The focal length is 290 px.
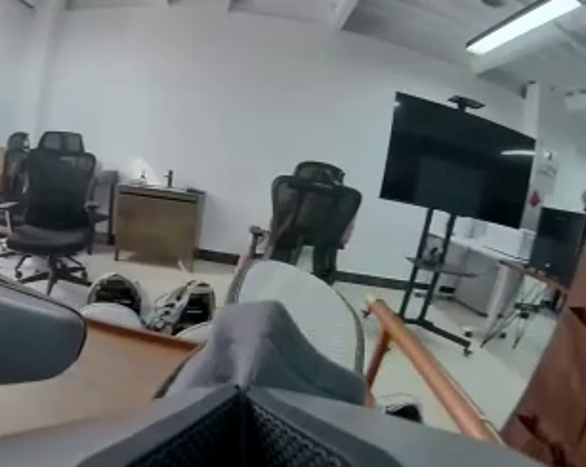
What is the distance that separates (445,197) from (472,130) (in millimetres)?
501

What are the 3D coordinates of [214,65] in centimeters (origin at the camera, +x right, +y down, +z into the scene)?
(-72.7, -166.9, 254.8)

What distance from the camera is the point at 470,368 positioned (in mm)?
1789

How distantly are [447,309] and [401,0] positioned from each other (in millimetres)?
3050

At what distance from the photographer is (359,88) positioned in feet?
9.160

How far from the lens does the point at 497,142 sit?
6.026ft

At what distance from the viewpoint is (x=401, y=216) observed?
305.8 cm

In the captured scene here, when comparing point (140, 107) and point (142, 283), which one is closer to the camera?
point (142, 283)

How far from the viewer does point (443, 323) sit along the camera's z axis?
252.9 cm

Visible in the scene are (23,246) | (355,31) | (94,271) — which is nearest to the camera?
(23,246)

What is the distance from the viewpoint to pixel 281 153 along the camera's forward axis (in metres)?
2.775

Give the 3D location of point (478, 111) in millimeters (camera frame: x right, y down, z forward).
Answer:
(2183, -1413, 3023)

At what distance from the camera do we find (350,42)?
2.717 metres

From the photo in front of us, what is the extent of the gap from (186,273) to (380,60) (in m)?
2.914

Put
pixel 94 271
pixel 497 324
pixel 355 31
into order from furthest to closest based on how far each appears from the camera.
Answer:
pixel 355 31, pixel 497 324, pixel 94 271

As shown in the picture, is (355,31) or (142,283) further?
(355,31)

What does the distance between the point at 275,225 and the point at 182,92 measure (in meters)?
1.881

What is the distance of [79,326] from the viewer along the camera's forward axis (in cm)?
7.8

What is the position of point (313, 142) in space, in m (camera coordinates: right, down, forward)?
(0.218, -0.905, 2.804)

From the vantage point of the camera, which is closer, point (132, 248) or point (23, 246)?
point (23, 246)

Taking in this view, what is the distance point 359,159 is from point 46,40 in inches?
141.04

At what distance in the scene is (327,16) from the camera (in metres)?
2.624

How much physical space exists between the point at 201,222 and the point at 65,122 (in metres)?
1.844
